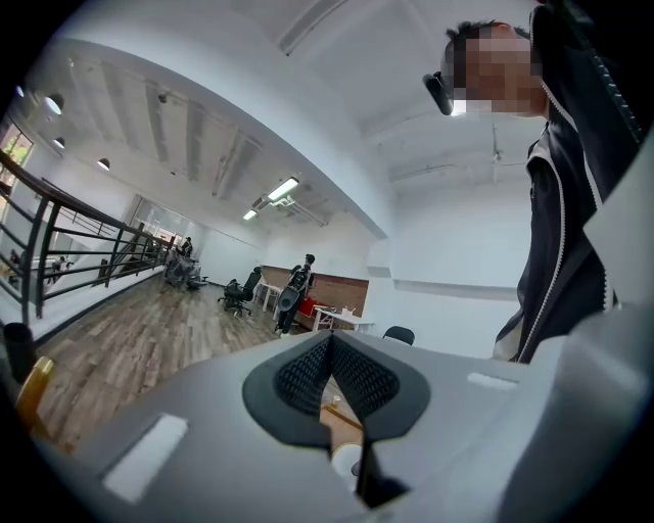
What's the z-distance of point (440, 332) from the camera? 169.8 centimetres
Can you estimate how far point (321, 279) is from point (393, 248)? 183.6 centimetres
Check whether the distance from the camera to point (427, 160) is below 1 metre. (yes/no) no
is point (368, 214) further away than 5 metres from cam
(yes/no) no
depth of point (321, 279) 358.2 centimetres
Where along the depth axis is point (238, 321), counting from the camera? 263.3 centimetres
